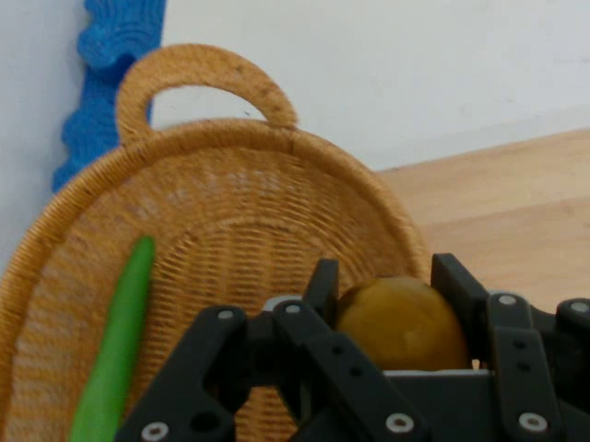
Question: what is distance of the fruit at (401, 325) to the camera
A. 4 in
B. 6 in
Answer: B. 6 in

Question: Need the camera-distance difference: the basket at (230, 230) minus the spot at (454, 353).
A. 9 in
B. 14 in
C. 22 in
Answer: A. 9 in

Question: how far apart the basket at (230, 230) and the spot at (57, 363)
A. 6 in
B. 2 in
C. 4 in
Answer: A. 6 in

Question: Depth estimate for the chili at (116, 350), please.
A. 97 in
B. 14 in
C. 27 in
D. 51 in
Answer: B. 14 in

